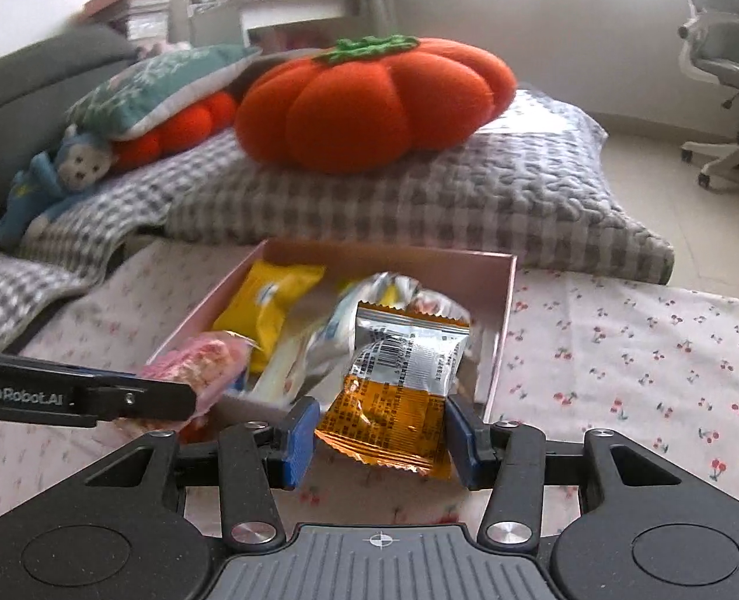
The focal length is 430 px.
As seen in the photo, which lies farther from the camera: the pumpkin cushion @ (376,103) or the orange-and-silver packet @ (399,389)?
the pumpkin cushion
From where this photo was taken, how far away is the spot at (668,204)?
1.211 m
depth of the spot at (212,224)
0.540 m
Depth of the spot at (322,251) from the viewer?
0.428 m
